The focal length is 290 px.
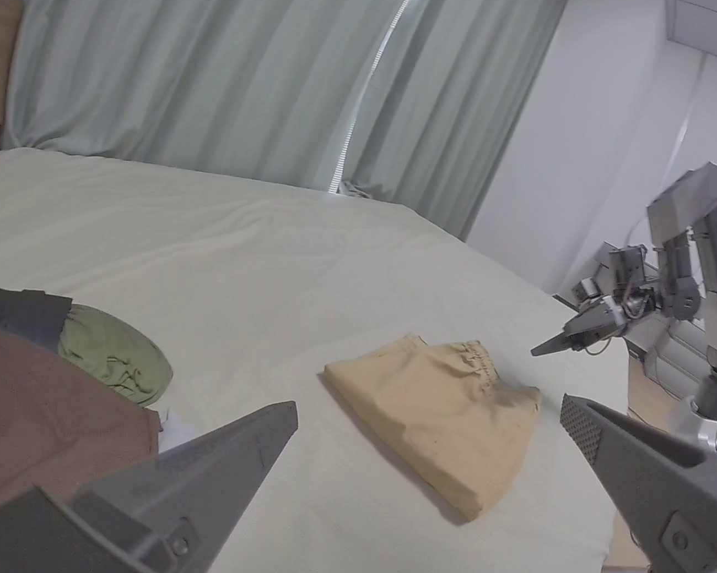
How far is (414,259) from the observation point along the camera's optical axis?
2.981 ft

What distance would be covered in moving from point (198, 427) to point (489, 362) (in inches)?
16.13

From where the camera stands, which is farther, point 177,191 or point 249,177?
point 249,177

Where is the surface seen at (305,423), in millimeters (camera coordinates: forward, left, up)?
(315, 64, -154)

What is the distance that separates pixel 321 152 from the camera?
1.285m

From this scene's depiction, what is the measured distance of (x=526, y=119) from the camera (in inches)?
69.27

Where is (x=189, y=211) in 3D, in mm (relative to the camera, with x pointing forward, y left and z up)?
(675, 433, 177)

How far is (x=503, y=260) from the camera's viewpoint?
6.918 ft

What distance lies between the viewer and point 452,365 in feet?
1.377

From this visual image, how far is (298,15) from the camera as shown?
0.832 m

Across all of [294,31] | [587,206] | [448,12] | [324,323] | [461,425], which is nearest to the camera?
[461,425]

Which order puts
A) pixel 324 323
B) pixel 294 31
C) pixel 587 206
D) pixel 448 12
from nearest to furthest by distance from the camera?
pixel 324 323, pixel 294 31, pixel 448 12, pixel 587 206

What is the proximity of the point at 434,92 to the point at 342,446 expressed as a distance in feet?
5.480

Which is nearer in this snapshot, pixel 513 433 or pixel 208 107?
pixel 513 433

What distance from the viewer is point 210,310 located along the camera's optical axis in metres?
0.419

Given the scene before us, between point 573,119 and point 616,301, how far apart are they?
2.170m

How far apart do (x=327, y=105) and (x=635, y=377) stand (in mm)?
2691

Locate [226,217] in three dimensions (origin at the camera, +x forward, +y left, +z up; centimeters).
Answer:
(72.5, 35.2, 17.2)

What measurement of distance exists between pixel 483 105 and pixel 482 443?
202.3cm

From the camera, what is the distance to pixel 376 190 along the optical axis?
1585mm

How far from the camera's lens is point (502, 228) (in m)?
2.071

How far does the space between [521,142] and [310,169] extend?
1683mm
